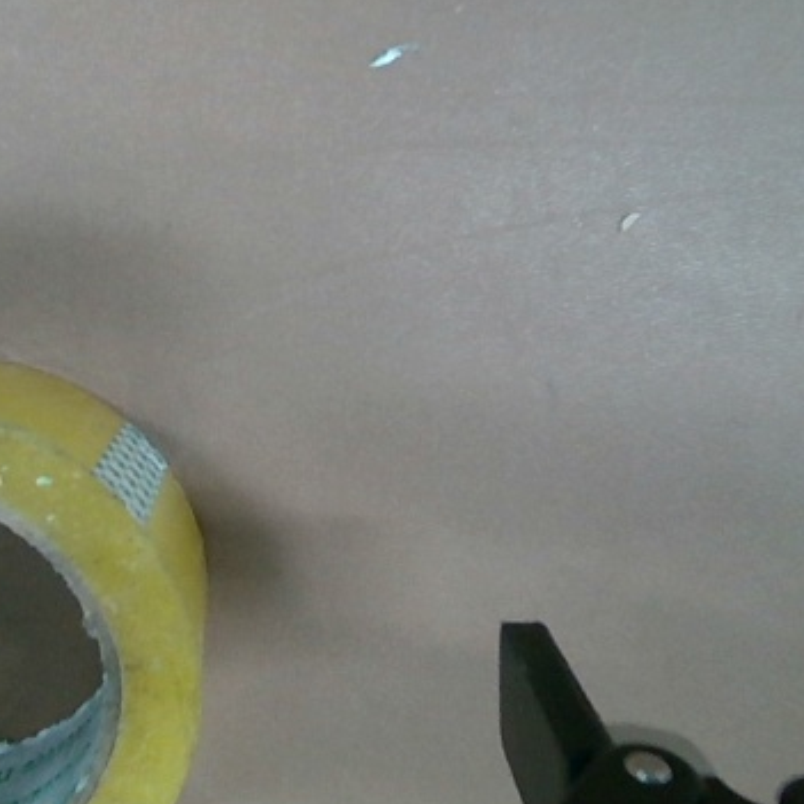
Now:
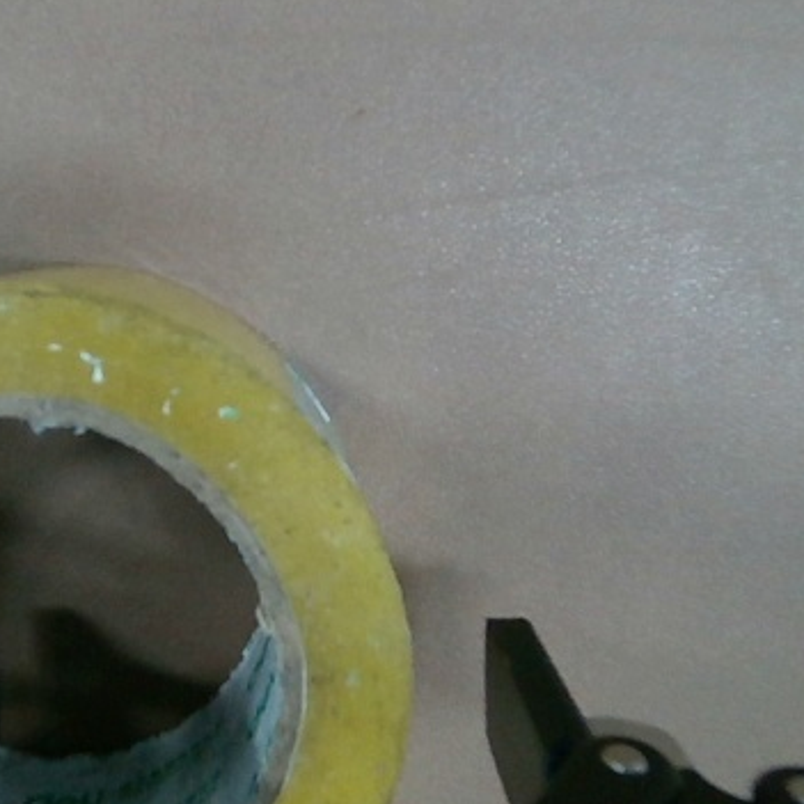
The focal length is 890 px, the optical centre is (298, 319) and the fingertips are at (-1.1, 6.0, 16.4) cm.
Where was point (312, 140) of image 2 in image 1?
[133, 250]
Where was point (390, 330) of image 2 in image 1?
[210, 391]
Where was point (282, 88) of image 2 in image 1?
[105, 212]
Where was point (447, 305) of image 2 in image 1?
[253, 368]
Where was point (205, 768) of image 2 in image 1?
[81, 742]
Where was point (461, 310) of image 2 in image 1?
[265, 371]
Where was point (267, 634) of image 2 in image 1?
[93, 636]
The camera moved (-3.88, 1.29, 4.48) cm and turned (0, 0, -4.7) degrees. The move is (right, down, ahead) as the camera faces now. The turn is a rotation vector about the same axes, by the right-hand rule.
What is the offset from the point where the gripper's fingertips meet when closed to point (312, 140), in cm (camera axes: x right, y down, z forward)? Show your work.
Match in image 1: (133, 250)
Lens distortion: small
With the camera's turn undone = (133, 250) rotated by (0, 0, 4.7) degrees = (139, 237)
Parallax in x = 139 - 312 = -173 px
Pixels from centre = 139 - 298 = -159 px
Depth = (focal length * move right - pixels from centre * move ahead) / parallax = (890 * (-3.88) - (-159) * 4.48) / (-173) = (-3453.2 - (-712.32)) / (-173) = -2740.88 / (-173) = 15.8 cm
Right of the camera = (x - centre x) * depth / focal length = (312 - 298) * 15.8 / 890 = 0.2 cm
Down from the camera = (y - centre y) * depth / focal length = (140 - 319) * 15.8 / 890 = -3.2 cm
From the fingertips = (right, down, depth) - fingertips = (0.2, -3.2, 15.8) - (-1.1, 6.0, 16.4) = (1.3, -9.2, -0.6) cm
If I closed now, would that point be between the fingertips? no
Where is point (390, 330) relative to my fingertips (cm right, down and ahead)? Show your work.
Match in image 1: (210, 391)
Lens distortion: small
With the camera's turn undone = (210, 391) rotated by (0, 0, 4.7) degrees = (204, 384)
Parallax in x = 204 - 390 = -186 px
Pixels from centre = 204 - 298 = -94 px
Depth = (focal length * move right - pixels from centre * move ahead) / parallax = (890 * (-3.88) - (-94) * 4.48) / (-186) = (-3453.2 - (-421.12)) / (-186) = -3032.08 / (-186) = 16.3 cm
Right of the camera = (x - centre x) * depth / focal length = (390 - 298) * 16.3 / 890 = 1.7 cm
Down from the camera = (y - centre y) * depth / focal length = (330 - 319) * 16.3 / 890 = 0.2 cm
From the fingertips = (right, down, depth) - fingertips = (1.7, 0.2, 16.3) - (-1.1, 6.0, 16.4) = (2.8, -5.8, -0.1) cm
If I closed now, would that point be between the fingertips? no
